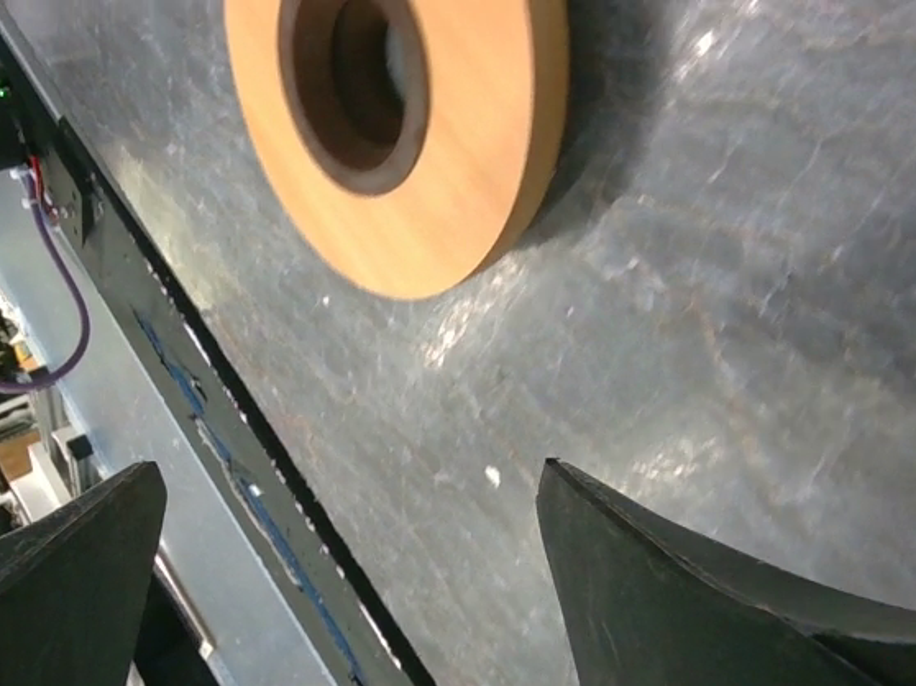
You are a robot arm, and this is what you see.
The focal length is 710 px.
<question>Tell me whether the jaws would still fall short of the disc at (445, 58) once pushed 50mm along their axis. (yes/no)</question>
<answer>Yes.</answer>
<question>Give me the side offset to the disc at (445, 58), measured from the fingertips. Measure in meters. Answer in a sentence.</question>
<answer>I need to move sideways to line up with the disc at (445, 58), and the move is 0.022m to the right.</answer>
